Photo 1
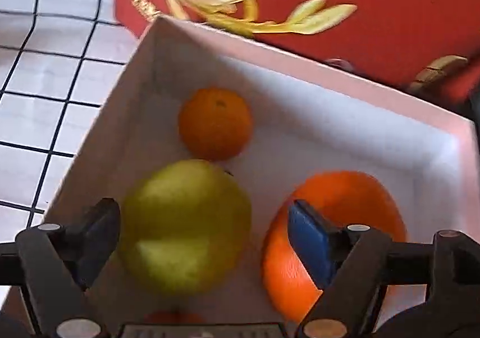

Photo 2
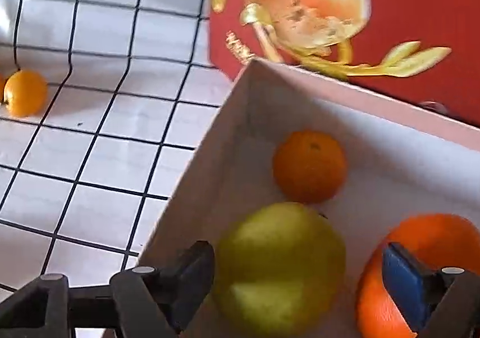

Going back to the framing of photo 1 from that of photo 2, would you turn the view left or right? right
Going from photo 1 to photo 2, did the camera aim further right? no
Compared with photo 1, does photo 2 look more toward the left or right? left
